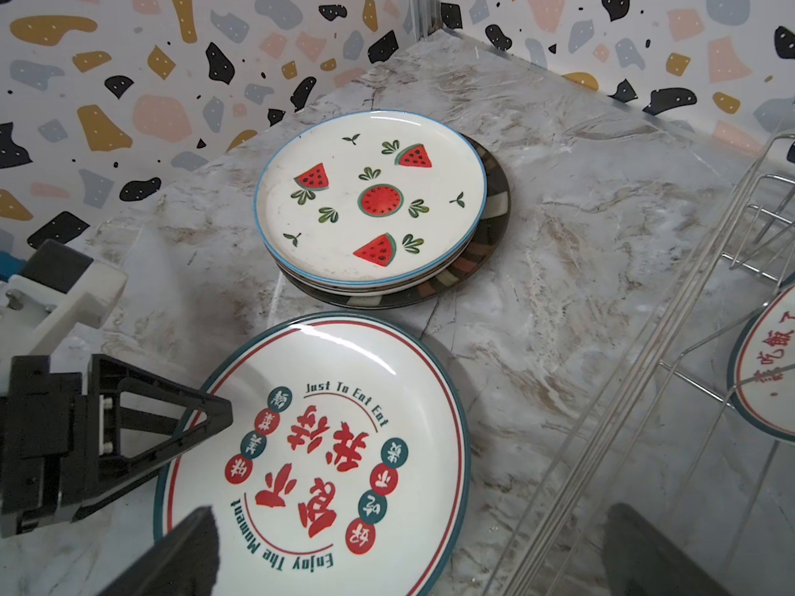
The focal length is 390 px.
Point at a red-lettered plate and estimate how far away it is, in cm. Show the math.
Location: (322, 470)
Edge pixels: (157, 485), (467, 485)
Span in the image = 467 − 157 = 310 px
True span ≈ 19.7 cm
Distance = focal length × true span / span in the image = 390 × 19.7 / 310 = 24.8 cm
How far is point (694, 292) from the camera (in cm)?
30.9
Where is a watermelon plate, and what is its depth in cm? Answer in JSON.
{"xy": [370, 196], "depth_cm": 36.0}
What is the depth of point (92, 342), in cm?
34.5
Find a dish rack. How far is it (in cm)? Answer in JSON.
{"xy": [712, 317], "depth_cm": 29.9}
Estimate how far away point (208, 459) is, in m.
0.27
